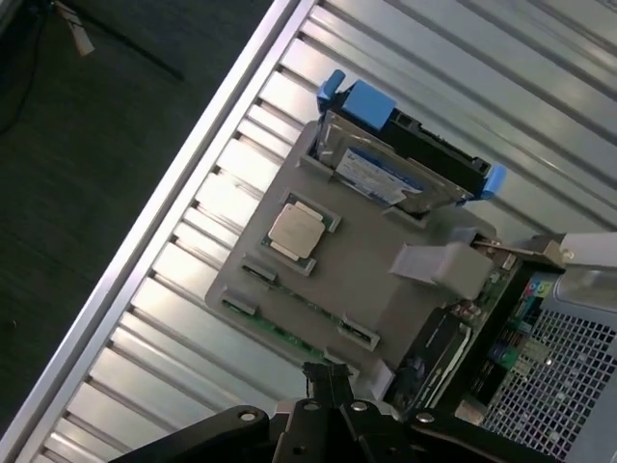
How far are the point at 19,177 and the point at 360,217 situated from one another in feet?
4.348

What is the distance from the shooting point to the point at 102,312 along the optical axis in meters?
0.371

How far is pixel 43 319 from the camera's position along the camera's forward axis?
120.1 cm

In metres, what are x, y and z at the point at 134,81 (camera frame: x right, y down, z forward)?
(-0.573, -0.511, 1.244)

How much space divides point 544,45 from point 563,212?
0.570 feet

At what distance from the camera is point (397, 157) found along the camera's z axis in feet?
0.749

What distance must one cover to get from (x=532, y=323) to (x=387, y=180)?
0.184m

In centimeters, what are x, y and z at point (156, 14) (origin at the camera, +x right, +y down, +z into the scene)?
(-50.7, -74.2, 126.0)

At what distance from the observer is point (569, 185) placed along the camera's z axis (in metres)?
0.385

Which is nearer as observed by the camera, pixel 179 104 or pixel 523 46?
pixel 523 46

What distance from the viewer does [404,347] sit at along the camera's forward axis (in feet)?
1.197

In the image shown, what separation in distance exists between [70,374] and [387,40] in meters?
0.457

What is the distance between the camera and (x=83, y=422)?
367mm

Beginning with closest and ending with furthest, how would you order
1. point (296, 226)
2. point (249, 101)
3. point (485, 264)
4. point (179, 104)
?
1. point (485, 264)
2. point (296, 226)
3. point (249, 101)
4. point (179, 104)

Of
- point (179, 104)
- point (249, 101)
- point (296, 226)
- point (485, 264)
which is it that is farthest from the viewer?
point (179, 104)

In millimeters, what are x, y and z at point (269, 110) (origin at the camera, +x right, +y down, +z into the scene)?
(-39, -127, 382)

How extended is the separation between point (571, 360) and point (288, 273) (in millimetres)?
234

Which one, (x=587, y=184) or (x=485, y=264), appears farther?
(x=587, y=184)

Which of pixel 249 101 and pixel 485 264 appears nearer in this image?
pixel 485 264

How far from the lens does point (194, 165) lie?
0.384 meters

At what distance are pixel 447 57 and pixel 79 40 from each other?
1.334m

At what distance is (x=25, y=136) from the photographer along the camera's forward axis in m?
1.236

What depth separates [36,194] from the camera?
122.5 centimetres
